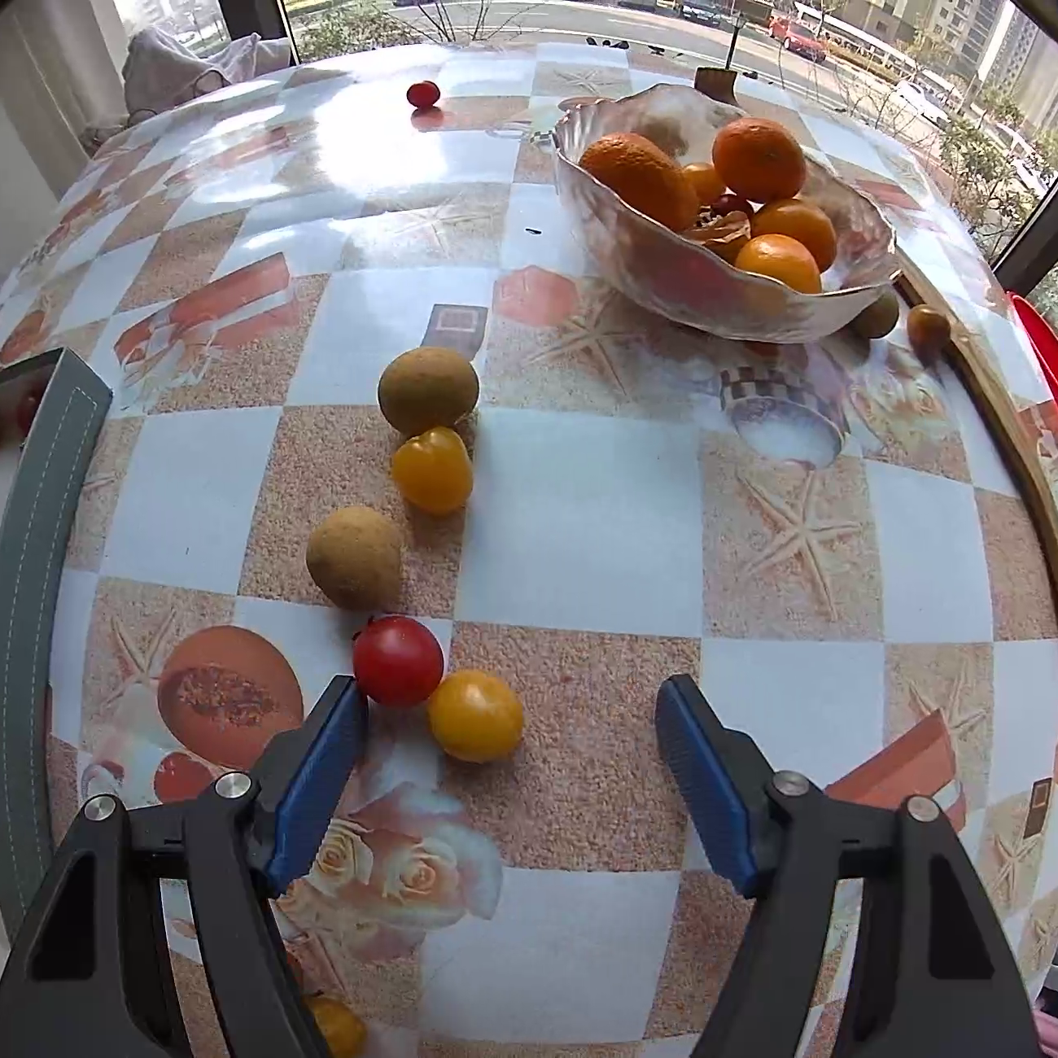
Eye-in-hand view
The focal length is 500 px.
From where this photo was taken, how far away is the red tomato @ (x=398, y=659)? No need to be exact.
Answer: 4 inches
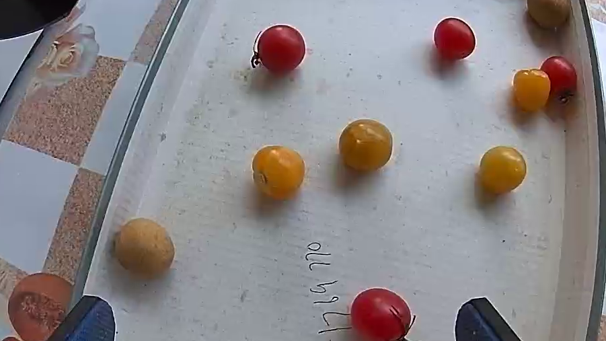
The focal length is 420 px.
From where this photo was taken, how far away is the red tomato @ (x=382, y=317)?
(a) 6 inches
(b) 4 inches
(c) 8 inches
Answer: a
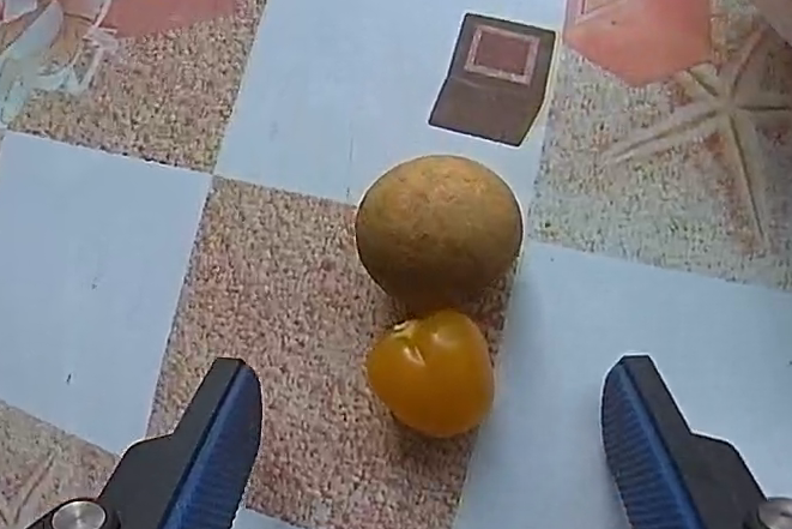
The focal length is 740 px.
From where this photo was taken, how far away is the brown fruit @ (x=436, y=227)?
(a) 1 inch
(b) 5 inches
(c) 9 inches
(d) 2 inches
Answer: b
